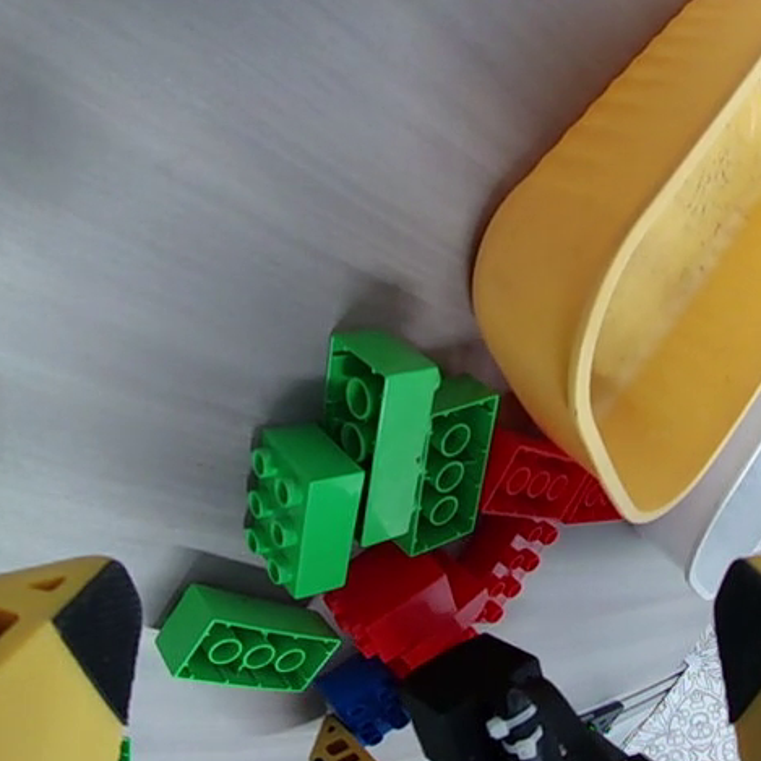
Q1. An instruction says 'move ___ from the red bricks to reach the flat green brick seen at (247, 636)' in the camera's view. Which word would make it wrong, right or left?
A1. right

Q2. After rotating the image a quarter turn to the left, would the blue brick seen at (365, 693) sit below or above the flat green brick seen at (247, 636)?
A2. above

